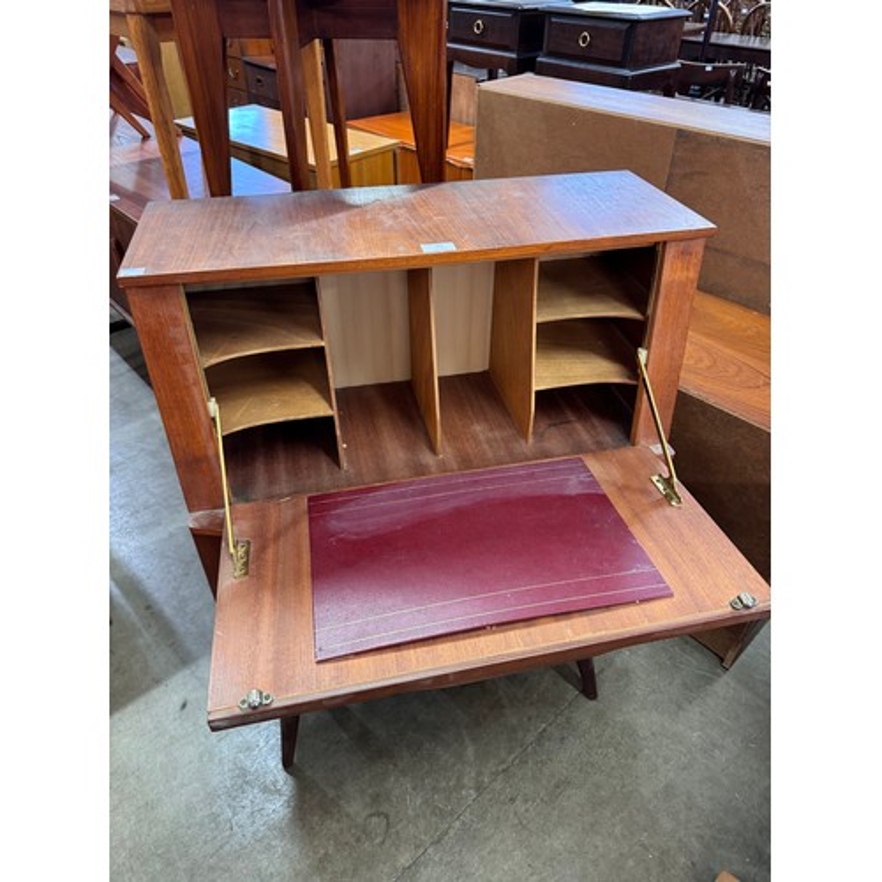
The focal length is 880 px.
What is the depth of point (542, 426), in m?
1.31
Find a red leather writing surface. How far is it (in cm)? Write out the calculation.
Pixel: (468, 554)
Edges: (313, 572), (630, 533)
Size in pixels = √((630 - 313)² + (572 - 533)²) = 319 px
True size ≈ 39.0 cm
Distance from the camera = focal length × true size / size in pixels = 880 × 39.0 / 319 = 107.6 cm
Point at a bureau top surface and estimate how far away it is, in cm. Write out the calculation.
Pixel: (399, 230)
Edges: (129, 246), (711, 224)
Size in pixels = √((711 - 129)² + (246 - 224)²) = 582 px
True size ≈ 72.8 cm
Distance from the camera = focal length × true size / size in pixels = 880 × 72.8 / 582 = 110.1 cm
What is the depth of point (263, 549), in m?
1.09
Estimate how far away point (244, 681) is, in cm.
94.3
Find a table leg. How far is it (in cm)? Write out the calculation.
Pixel: (157, 101)
Edges: (138, 16), (180, 198)
Size in pixels = √((180 - 138)² + (198 - 16)²) = 187 px
True size ≈ 31.5 cm
Distance from the camera = focal length × true size / size in pixels = 880 × 31.5 / 187 = 148.2 cm
